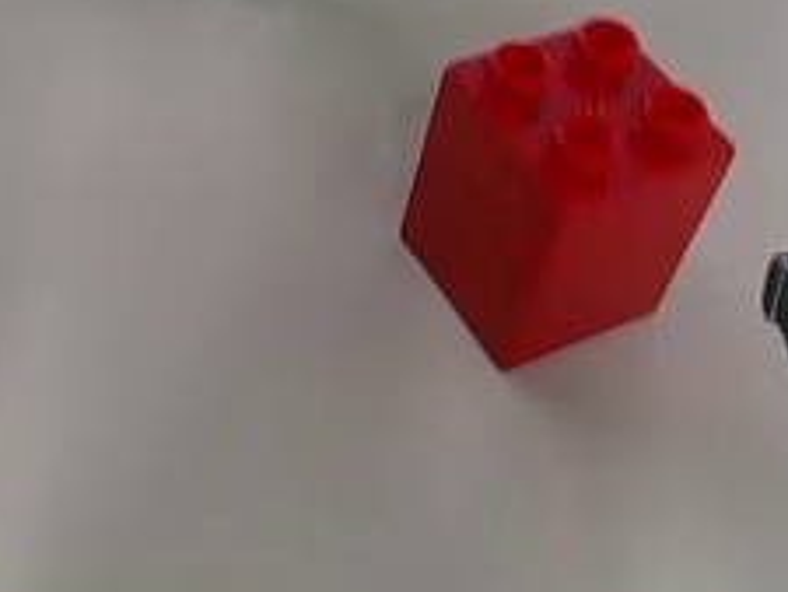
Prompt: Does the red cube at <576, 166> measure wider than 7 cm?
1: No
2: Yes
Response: 1

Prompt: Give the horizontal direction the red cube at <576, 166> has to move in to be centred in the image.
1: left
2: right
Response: 1

